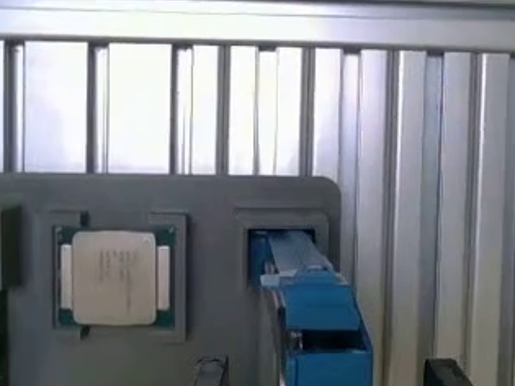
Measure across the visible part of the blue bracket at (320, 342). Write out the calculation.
Physical span ≈ 2.0 cm
Edges: (283, 350), (366, 334)
Span in the image = √((366 − 283)² + (350 − 334)²) = 85 px
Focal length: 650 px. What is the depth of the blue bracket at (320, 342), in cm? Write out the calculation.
Depth = focal length × physical span / span in the image = 650 × 2.0 / 85 = 15.3 cm
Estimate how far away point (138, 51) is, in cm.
30.2
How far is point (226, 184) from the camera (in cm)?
29.8
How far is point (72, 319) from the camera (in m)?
0.29
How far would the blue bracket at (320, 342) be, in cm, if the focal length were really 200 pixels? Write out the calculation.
Depth = focal length × physical span / span in the image = 200 × 2.0 / 85 = 4.7 cm
